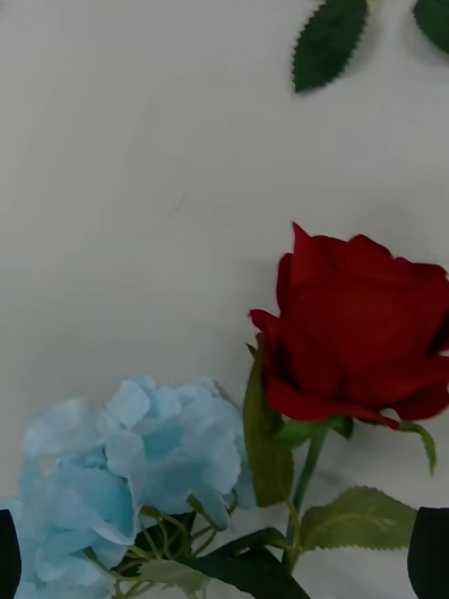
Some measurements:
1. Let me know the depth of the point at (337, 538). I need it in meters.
0.184 meters.
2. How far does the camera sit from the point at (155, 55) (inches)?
9.8 inches.
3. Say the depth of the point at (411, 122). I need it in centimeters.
19.8 centimeters.
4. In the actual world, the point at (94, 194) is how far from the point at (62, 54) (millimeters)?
95 millimeters.
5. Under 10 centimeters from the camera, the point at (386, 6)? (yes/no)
No.
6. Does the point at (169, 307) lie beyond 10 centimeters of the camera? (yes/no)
Yes.
